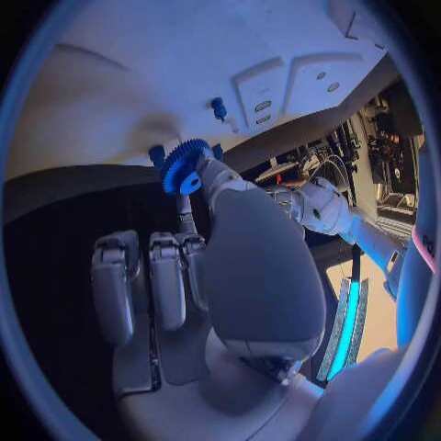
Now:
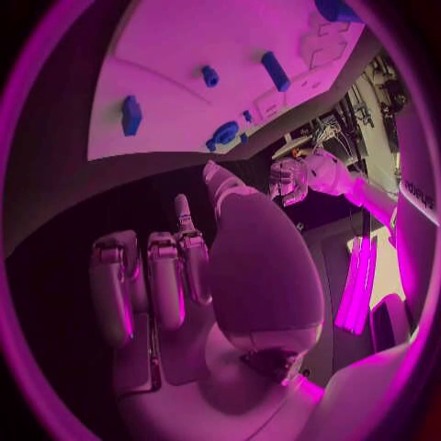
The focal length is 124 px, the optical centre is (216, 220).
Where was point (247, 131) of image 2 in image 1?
[223, 142]
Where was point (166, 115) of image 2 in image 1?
out of view
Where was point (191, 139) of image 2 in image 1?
[114, 144]
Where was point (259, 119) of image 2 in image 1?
[242, 123]
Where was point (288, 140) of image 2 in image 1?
[273, 164]
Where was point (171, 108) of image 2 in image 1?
out of view
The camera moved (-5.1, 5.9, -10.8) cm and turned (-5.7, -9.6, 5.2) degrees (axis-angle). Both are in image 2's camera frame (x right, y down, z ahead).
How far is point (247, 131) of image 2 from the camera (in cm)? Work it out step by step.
In image 1: (223, 142)
Lens distortion: too large to triangulate
Depth by eye: about 31.8 cm
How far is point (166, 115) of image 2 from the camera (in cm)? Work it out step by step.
In image 1: out of view, so can't triangulate
Depth by eye: about 12.6 cm
